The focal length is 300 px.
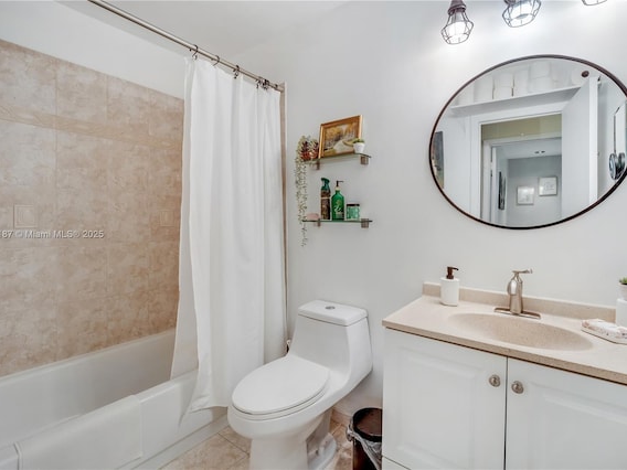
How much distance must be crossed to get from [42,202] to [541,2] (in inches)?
105

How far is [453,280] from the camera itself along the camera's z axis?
1382mm

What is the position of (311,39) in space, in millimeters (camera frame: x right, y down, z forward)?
(-10, -1275, 1975)

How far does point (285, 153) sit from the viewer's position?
216cm

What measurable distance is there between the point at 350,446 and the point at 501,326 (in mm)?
1080

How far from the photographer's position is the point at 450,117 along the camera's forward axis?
1.47 m

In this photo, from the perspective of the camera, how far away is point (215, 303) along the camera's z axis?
5.57 feet

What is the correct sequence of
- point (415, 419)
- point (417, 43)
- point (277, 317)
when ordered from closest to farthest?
point (415, 419) < point (417, 43) < point (277, 317)

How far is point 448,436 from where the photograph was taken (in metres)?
1.06

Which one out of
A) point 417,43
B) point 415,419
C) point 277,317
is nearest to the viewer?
point 415,419

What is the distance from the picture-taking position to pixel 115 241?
2.07 meters

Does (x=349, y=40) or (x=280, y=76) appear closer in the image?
(x=349, y=40)

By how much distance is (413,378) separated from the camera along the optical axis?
1132 millimetres

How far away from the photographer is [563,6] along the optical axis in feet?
3.98

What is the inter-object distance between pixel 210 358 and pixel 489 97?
1899 mm

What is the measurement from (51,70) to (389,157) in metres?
2.02

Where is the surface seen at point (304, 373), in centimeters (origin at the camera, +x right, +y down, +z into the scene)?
(-5, 69, 153)

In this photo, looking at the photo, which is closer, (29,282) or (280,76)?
(29,282)

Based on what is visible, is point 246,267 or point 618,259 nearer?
point 618,259

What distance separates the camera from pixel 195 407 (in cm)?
163

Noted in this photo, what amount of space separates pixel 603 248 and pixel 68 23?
2990mm

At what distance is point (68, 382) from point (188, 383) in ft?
2.58

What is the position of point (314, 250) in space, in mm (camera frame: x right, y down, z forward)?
(4, 105, 2022)
